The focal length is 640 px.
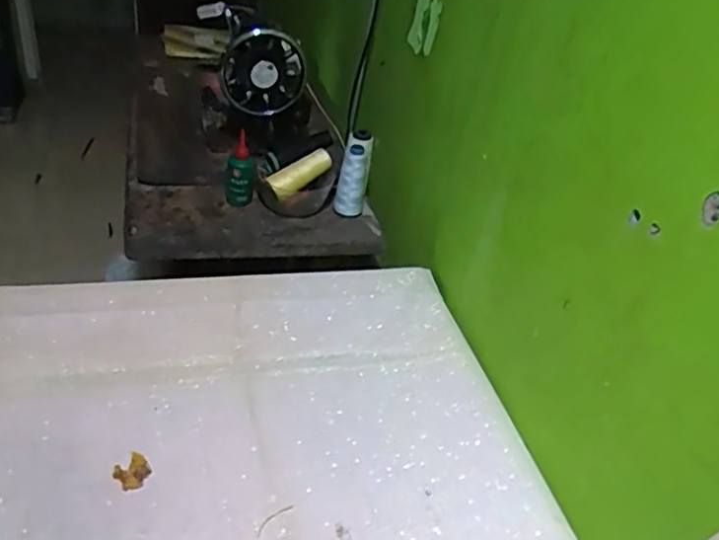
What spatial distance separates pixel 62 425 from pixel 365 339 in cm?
35.5

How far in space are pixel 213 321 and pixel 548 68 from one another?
47.0 cm

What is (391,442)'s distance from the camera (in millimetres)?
680

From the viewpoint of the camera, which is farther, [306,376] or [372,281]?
[372,281]

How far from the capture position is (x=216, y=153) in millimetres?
1054

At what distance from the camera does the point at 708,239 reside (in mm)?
472

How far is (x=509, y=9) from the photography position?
685mm

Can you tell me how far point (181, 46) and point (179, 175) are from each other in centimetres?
52.7

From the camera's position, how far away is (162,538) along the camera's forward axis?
55.2 centimetres

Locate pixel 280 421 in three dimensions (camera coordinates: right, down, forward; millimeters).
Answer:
(-85, 163, 681)

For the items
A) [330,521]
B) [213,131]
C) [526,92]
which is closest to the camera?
[330,521]

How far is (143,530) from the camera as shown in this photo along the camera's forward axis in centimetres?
55.5

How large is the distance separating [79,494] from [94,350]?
0.172m

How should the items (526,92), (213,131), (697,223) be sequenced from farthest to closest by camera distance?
(213,131) > (526,92) > (697,223)

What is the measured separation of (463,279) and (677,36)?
0.402 meters

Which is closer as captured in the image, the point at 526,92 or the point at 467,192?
the point at 526,92

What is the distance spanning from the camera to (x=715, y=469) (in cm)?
47.6

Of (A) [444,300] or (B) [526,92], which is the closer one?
(B) [526,92]

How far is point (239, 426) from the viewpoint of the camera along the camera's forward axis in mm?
668

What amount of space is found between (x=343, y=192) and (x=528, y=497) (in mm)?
508

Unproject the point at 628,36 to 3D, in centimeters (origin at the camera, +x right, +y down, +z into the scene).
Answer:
(21.6, -18.8, 53.0)

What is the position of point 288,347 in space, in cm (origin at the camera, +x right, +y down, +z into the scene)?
(-8.6, 9.3, 76.5)

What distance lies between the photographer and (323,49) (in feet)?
4.565
